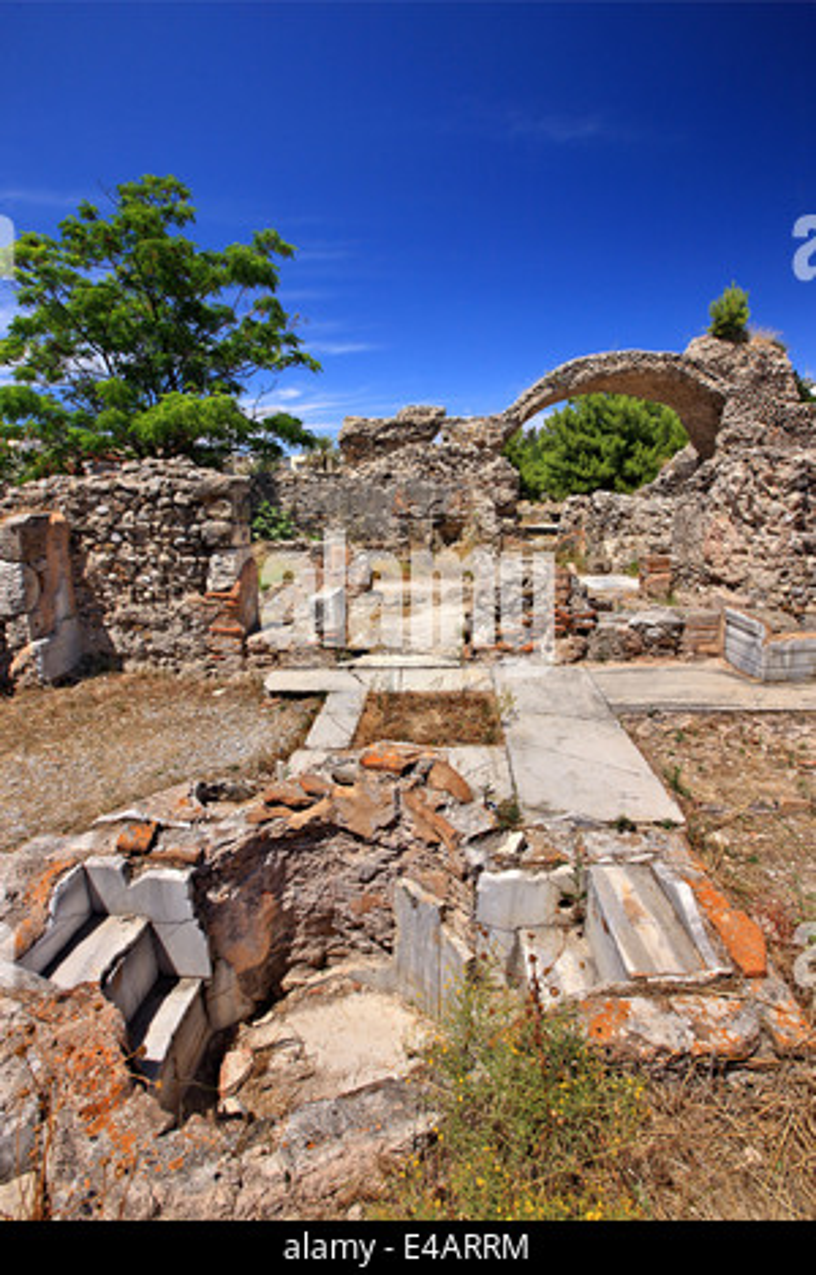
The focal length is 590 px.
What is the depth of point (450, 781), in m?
3.52
